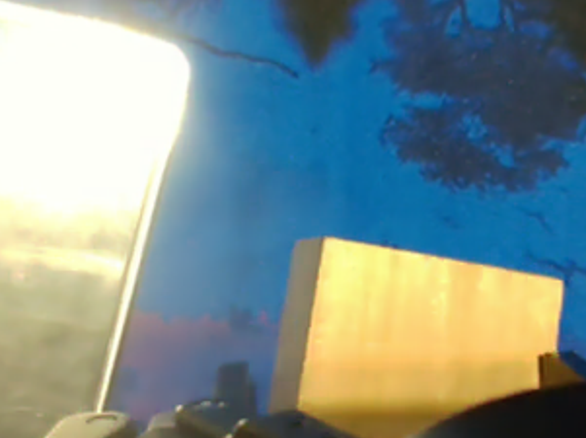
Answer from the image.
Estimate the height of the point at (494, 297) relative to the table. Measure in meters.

Its height is 0.059m.

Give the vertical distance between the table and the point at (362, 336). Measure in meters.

It's 0.060m up.

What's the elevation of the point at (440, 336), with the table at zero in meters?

Its height is 0.060m.

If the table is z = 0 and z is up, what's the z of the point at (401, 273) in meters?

It's 0.059m up.

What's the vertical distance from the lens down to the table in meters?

It's 0.262m up.

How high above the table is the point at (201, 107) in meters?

Its height is 0.000m.

